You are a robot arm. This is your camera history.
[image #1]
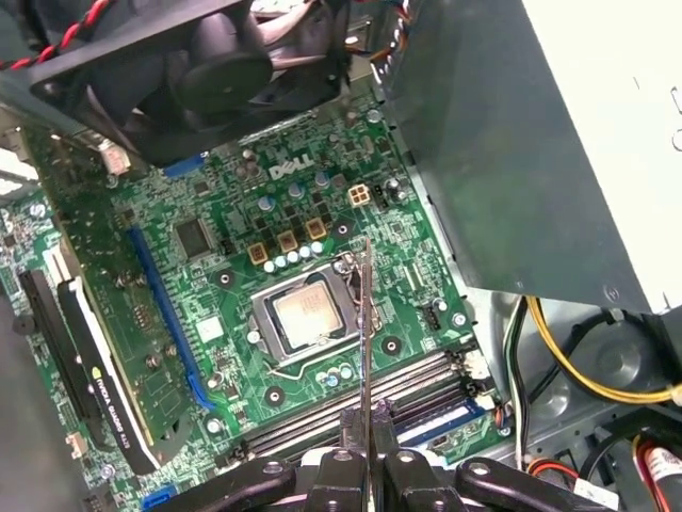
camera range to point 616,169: 114 millimeters.
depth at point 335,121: 253 millimeters.
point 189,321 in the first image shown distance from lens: 247 millimeters.
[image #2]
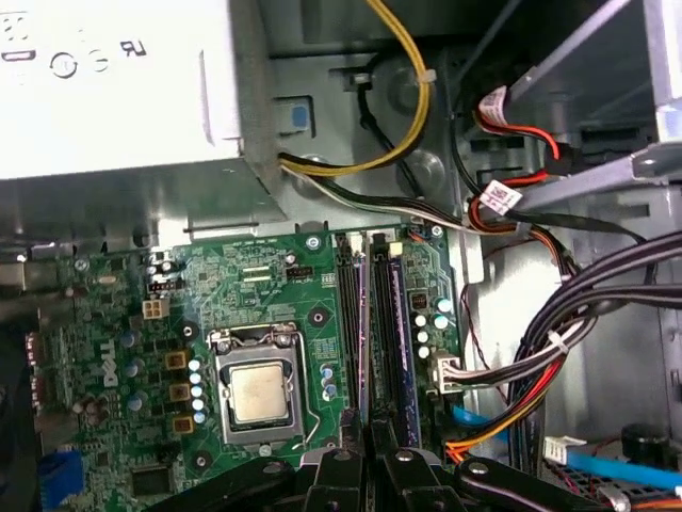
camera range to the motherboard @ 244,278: 244 millimeters.
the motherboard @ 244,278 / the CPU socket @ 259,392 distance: 65 millimeters.
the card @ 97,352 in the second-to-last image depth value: 176 millimeters.
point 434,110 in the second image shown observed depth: 261 millimeters.
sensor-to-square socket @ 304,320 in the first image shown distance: 244 millimeters.
